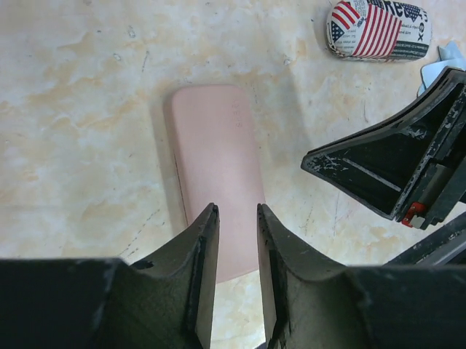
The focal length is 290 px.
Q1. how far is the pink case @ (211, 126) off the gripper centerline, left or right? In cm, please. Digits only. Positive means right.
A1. -2.4

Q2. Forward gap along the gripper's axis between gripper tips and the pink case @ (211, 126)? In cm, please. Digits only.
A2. 10.9

